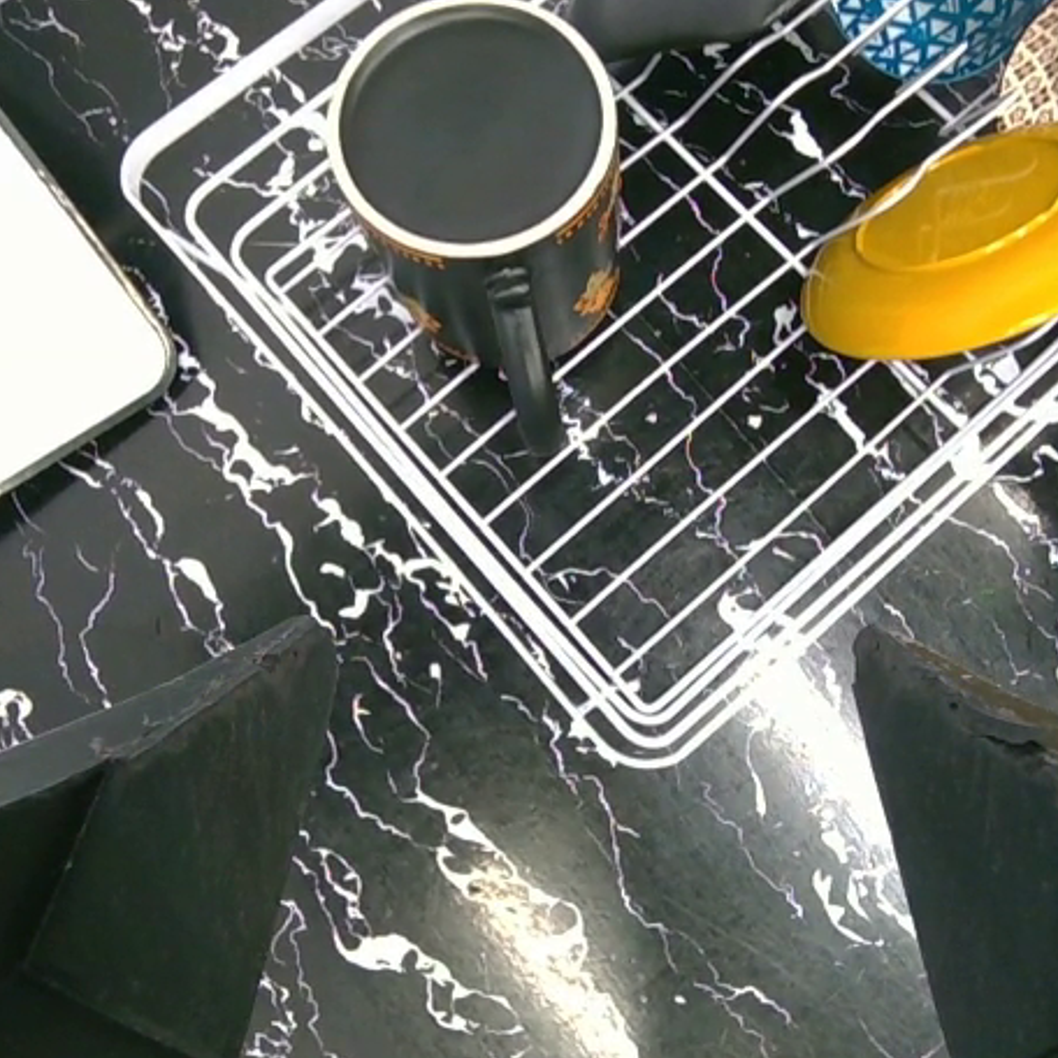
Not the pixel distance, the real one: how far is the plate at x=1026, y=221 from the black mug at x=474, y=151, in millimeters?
About 201 mm

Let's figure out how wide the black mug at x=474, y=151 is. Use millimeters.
About 95 mm

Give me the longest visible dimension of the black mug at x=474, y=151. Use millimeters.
About 138 mm

